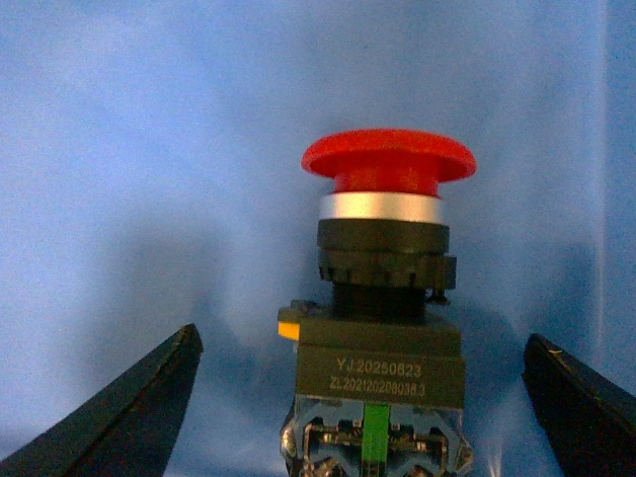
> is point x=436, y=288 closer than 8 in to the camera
Yes.
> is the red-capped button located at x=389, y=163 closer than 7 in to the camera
Yes.
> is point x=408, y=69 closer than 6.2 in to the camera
Yes.
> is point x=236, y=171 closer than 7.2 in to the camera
Yes.
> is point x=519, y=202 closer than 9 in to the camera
Yes.
